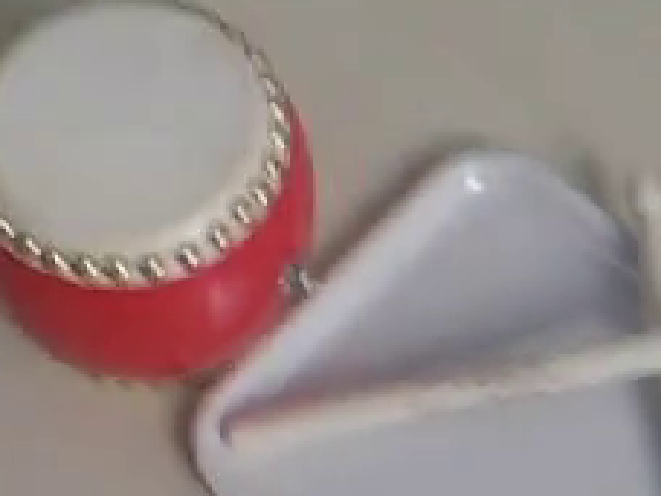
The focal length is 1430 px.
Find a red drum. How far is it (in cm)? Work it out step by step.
Position in the image: (146, 184)
Edges: (143, 1), (143, 378)
Size in pixels = 378 - 1 = 377 px
Real size ≈ 14.8 cm
Distance = focal length * real size / size in pixels = 1430 * 14.8 / 377 = 56.1 cm
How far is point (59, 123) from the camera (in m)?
0.537
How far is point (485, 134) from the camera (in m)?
0.627
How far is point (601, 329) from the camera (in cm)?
57.5
